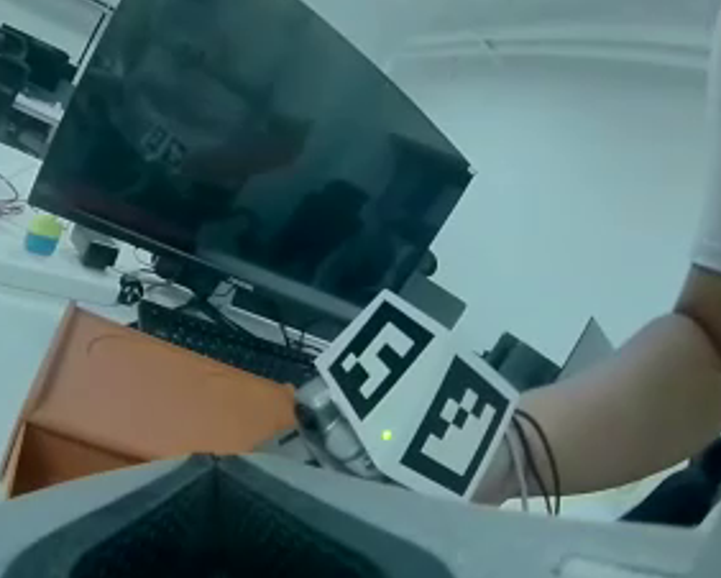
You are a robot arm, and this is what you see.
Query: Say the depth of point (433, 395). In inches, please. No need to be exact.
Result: 7
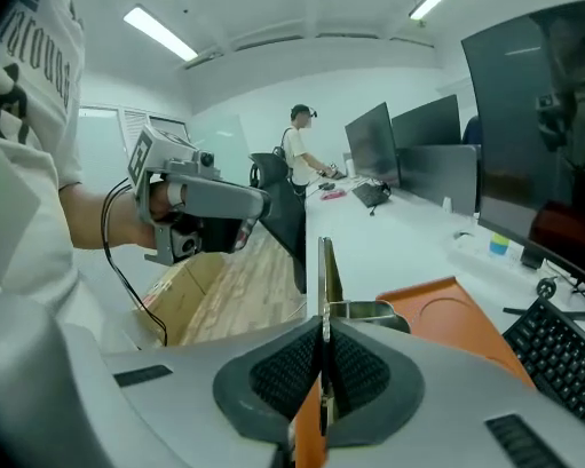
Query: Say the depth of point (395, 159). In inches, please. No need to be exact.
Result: 25
